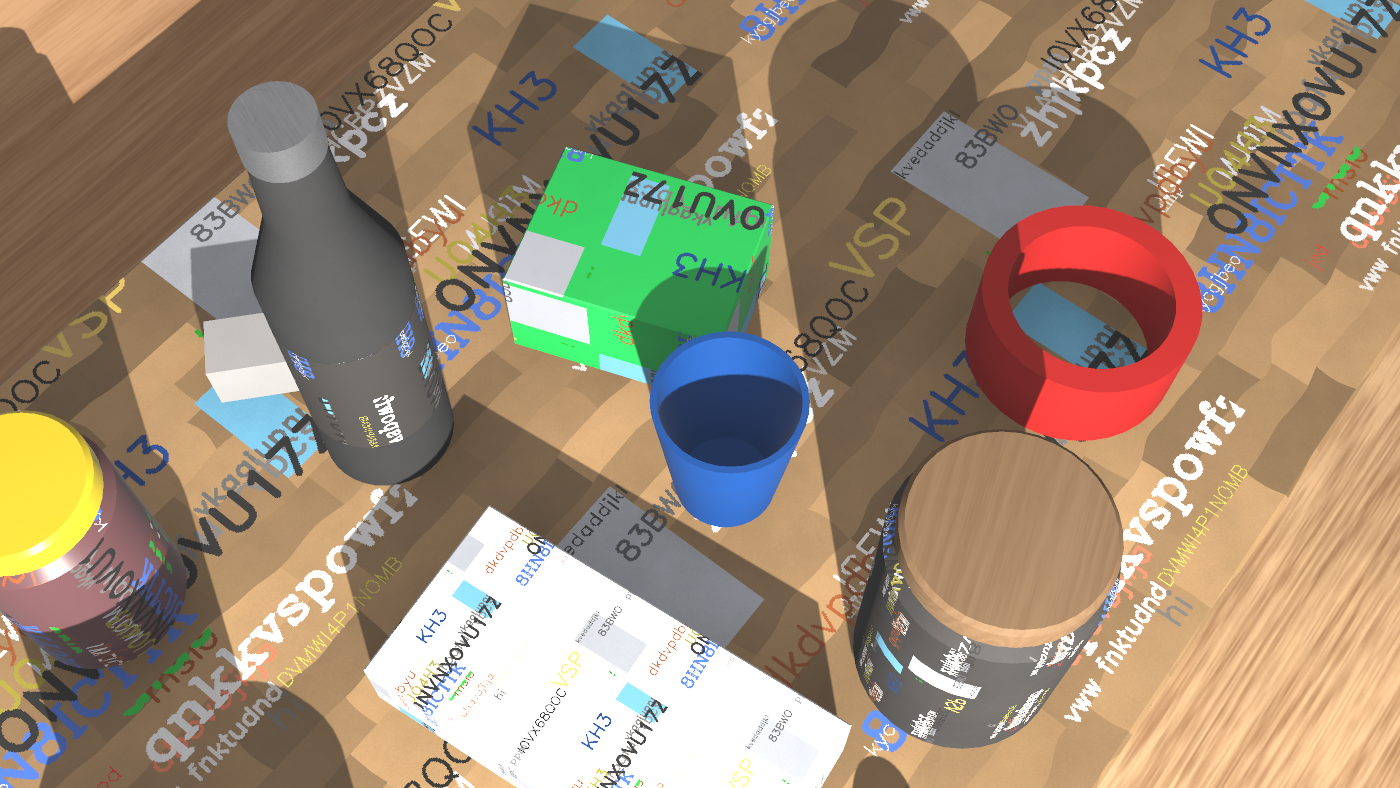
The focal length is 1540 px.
how far away is pixel (x=1269, y=542) from the block at (x=245, y=359)
A) 1040mm
B) 513mm
Answer: A) 1040mm
Does the cup at (x=728, y=423) lie beyond 1000mm of the camera?
A) Yes
B) No
Answer: B) No
How do pixel (x=806, y=92) and the block at (x=245, y=359) compare, which is closer to the camera?
A) the block at (x=245, y=359)
B) pixel (x=806, y=92)
Answer: A) the block at (x=245, y=359)
How much distance separates the camera from the box at (x=588, y=680)?
A) 357mm
B) 624mm
Answer: B) 624mm
